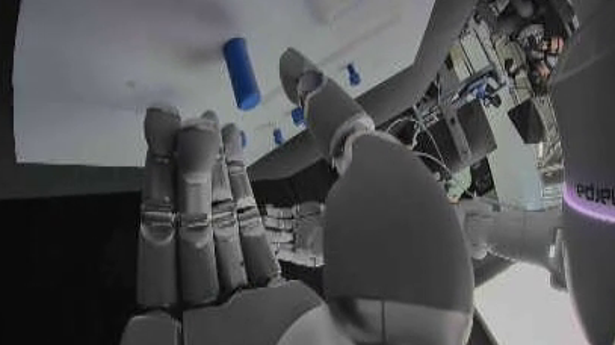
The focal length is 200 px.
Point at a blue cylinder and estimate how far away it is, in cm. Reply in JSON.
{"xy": [237, 59], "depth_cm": 12.2}
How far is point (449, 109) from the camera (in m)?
1.017
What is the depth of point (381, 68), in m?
0.274
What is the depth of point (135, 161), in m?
0.210
